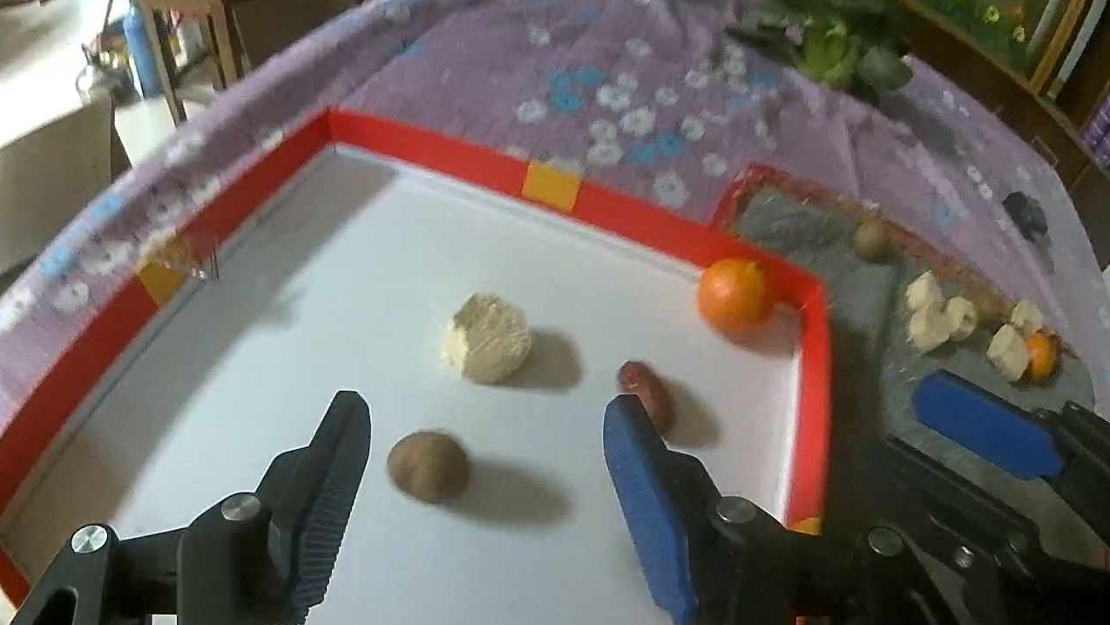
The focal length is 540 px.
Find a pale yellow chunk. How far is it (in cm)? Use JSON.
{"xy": [488, 338], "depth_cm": 18.5}
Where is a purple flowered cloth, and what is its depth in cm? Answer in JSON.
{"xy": [623, 77], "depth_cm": 35.6}
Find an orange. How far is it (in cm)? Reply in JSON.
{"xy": [736, 296], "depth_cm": 19.8}
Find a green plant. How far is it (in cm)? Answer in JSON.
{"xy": [832, 42], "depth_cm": 36.4}
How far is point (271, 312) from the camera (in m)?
0.206
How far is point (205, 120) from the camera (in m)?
0.281
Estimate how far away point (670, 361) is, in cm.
20.5
